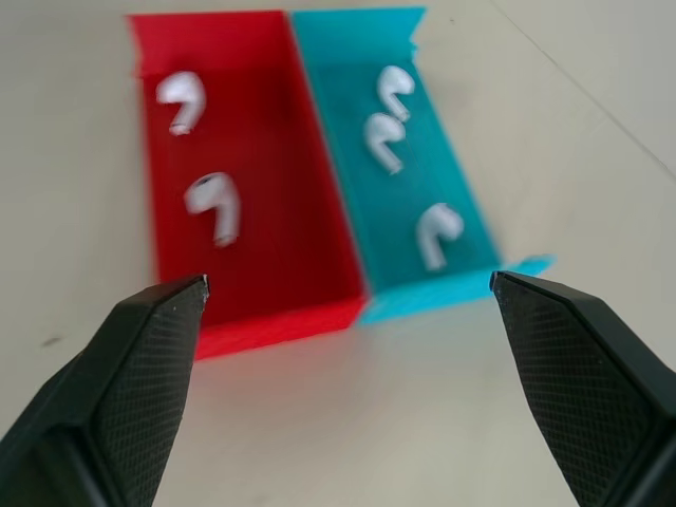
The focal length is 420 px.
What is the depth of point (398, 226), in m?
0.228
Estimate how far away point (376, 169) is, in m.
0.244
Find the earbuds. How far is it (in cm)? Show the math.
Pixel: (211, 201)
Opposite edges: (196, 180), (238, 227)
Span in pixels = √((238 - 196)² + (227 - 180)²) = 63 px
Physical span ≈ 3.4 cm
Depth = focal length × physical span / span in pixels = 420 × 3.4 / 63 = 22.7 cm
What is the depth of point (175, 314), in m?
0.081
